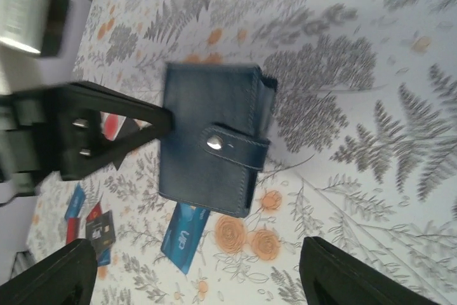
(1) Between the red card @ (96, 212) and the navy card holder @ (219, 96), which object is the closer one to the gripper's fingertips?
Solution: the navy card holder
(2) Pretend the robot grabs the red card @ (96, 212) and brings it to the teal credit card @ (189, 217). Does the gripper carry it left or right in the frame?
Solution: right
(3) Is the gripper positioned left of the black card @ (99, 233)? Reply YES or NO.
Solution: NO
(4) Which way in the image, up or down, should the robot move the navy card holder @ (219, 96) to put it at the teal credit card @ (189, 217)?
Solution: down
